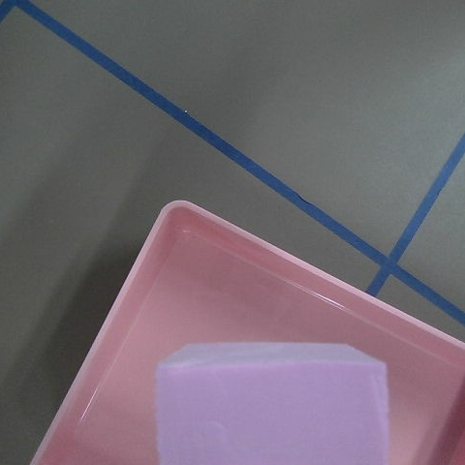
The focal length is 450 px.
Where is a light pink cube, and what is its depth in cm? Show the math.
Position in the image: (238, 402)
Endpoints: (156, 403), (387, 403)
Size in the image = 387 - 156 = 231 px
True size ≈ 6.0 cm
Depth = focal length * true size / size in the image = 450 * 6.0 / 231 = 11.7 cm
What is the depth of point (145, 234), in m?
0.386
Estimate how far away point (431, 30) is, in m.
0.421
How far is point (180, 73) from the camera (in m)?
0.398
